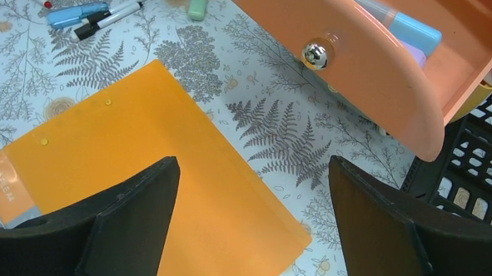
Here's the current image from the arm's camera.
**Question:** Stitching this image onto the left end of a panorama, would the orange folder at pixel (x=139, y=127) sit nearer the stitch line than the far edge?
**Answer:** No.

**Question:** If I crop the image to keep only what lies left of the gripper, will the orange folder at pixel (x=139, y=127) still be in the crop?
**Answer:** Yes.

